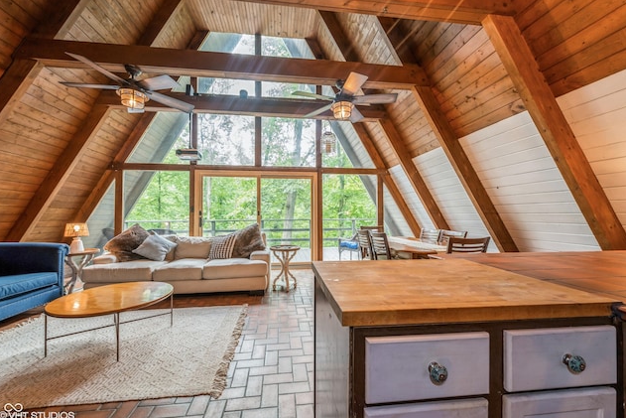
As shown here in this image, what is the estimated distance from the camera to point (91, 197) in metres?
5.17

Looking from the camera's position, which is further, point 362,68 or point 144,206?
point 144,206

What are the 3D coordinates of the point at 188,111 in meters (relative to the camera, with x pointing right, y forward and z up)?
(-1.59, 3.68, 1.25)

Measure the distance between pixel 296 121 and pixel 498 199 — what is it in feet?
12.3

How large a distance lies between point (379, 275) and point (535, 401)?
54 cm

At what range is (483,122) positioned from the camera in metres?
3.12

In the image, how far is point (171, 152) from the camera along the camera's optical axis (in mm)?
5417

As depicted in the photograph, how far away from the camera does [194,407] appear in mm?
1685

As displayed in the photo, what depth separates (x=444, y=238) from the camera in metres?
4.38

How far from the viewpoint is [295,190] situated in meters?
5.77

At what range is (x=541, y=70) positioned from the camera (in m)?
2.32

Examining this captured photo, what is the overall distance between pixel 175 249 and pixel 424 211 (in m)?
4.45

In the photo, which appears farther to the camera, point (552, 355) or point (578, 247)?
point (578, 247)

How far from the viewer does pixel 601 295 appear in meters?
0.84

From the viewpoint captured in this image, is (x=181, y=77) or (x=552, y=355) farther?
(x=181, y=77)

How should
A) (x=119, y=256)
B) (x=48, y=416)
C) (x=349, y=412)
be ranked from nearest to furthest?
(x=349, y=412)
(x=48, y=416)
(x=119, y=256)

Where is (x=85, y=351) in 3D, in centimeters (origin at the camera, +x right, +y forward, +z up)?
(-183, 230, -115)

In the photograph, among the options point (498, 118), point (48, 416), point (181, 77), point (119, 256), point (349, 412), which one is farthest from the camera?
point (181, 77)

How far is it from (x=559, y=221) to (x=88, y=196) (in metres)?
6.98

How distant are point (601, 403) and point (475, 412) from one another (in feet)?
1.17

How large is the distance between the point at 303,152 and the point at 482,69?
3520 millimetres

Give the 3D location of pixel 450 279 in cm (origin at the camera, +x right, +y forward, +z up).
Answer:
(50, 104, -25)

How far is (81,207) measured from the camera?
5.13 m
